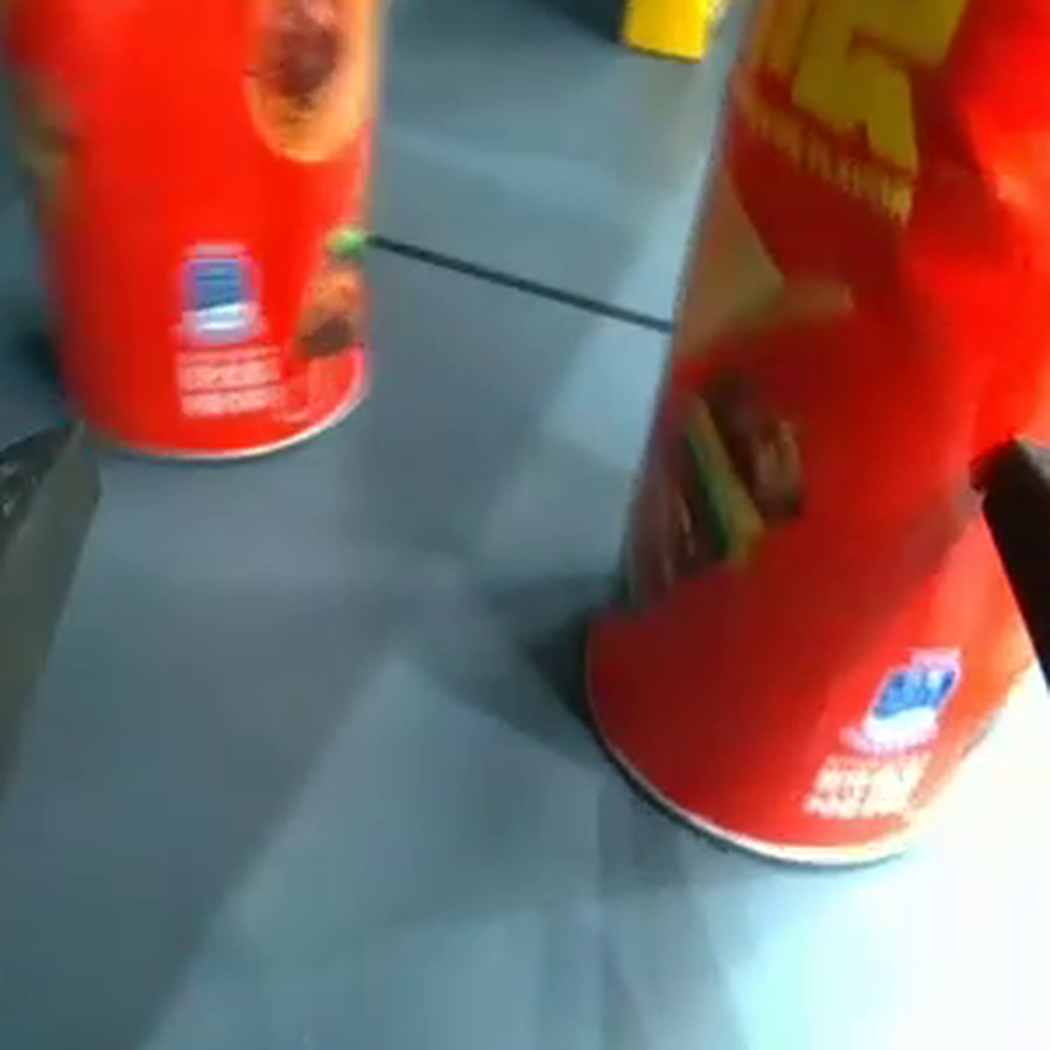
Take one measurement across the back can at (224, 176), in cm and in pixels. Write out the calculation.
True span: about 6.0 cm
Edges: (36, 176), (369, 176)
Span in pixels = 369 - 36 = 333 px
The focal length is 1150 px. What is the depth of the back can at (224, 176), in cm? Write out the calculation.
Distance = focal length * true span / span in pixels = 1150 * 6.0 / 333 = 20.7 cm
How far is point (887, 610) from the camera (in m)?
0.141
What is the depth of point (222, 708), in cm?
19.5
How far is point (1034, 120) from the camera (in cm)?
10.5
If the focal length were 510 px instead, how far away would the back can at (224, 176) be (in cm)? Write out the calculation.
Distance = focal length * true span / span in pixels = 510 * 6.0 / 333 = 9.2 cm
